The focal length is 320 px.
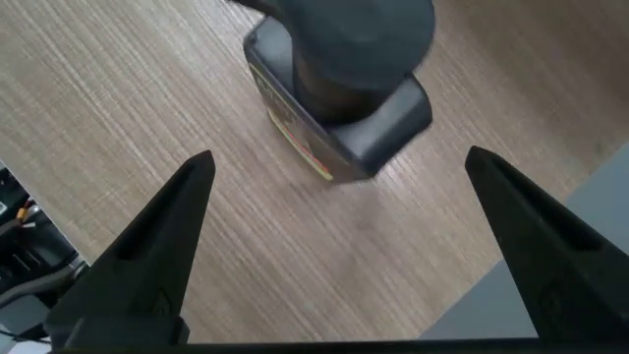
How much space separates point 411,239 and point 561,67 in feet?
0.529

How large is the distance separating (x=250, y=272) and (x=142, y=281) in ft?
0.438

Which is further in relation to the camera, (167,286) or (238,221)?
(238,221)

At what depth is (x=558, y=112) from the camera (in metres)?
0.220

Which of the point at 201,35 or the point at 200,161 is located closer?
the point at 200,161

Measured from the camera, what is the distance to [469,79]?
21.5 cm

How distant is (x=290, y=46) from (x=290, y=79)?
0.010 m

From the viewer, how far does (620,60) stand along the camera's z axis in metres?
0.226

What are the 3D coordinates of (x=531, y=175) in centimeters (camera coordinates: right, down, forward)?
(14.9, 0.1, 21.7)

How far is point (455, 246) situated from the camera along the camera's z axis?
21.0 centimetres

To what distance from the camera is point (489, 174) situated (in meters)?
0.104

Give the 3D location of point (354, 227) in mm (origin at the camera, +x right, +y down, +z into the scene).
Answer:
(26, 34, 204)

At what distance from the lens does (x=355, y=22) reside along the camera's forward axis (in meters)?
0.068

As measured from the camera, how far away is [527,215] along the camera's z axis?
85 millimetres

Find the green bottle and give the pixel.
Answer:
(334, 88)

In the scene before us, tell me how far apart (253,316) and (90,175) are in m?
0.130

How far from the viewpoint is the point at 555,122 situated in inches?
8.62

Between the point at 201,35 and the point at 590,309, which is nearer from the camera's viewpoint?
the point at 590,309
